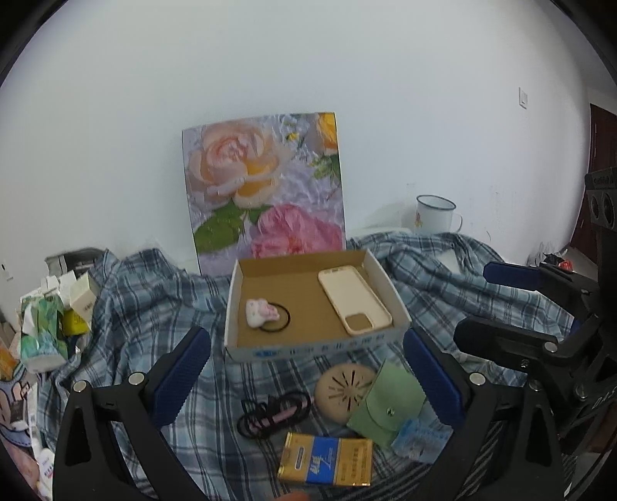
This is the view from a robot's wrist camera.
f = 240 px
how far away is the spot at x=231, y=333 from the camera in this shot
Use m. ~0.289 metres.
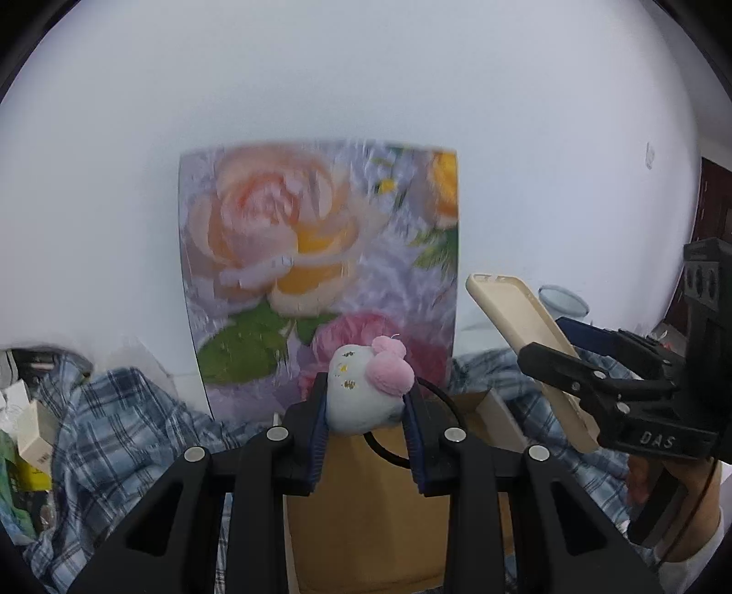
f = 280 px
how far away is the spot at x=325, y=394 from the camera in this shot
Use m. ~0.100 metres.
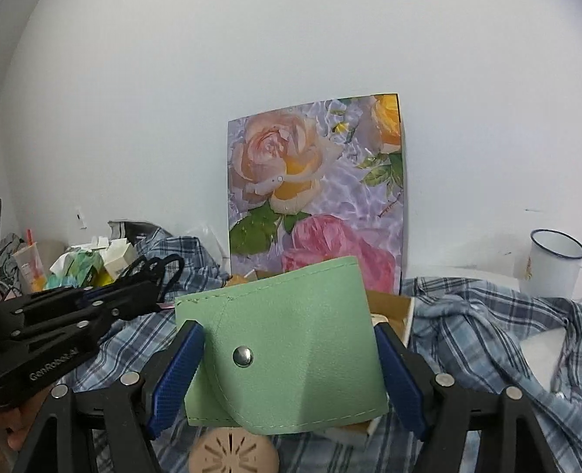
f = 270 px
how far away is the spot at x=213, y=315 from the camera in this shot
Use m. ~0.117 metres.
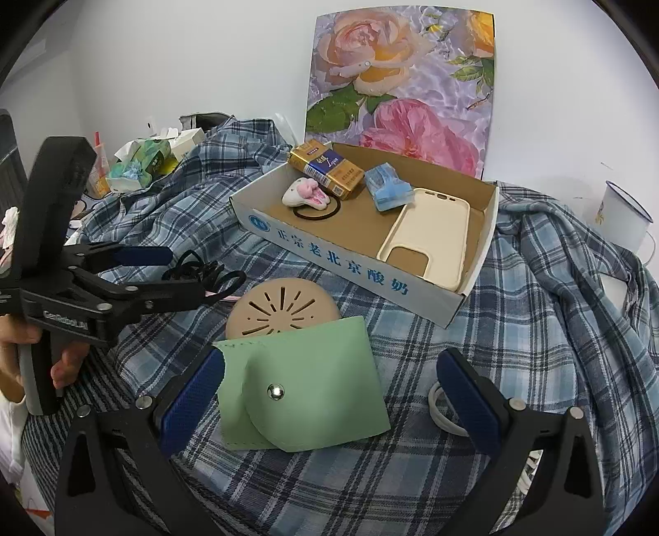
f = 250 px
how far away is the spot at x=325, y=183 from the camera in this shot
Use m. ~0.280 metres.
